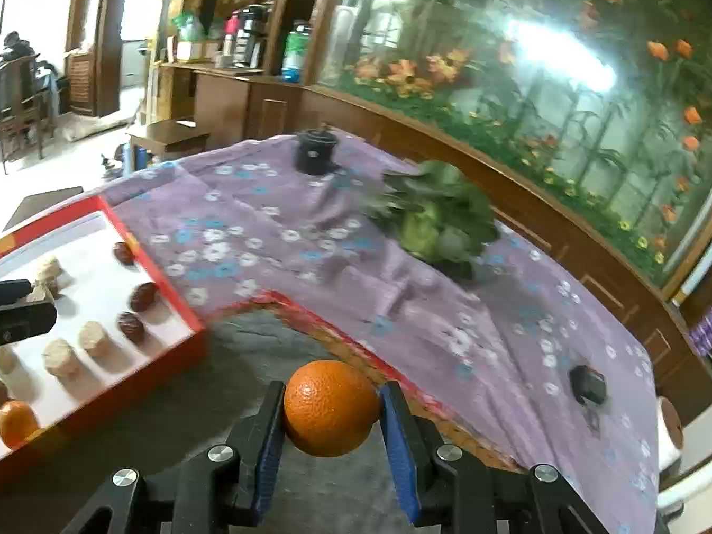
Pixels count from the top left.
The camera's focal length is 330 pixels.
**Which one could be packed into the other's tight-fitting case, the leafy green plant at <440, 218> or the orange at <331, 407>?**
the orange

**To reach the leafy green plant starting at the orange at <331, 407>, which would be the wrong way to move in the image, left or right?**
left

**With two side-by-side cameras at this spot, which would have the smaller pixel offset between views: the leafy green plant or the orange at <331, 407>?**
the leafy green plant

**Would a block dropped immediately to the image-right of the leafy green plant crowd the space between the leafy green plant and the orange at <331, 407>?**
no

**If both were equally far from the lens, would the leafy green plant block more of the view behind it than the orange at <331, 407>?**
yes

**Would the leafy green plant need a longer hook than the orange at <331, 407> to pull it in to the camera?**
yes

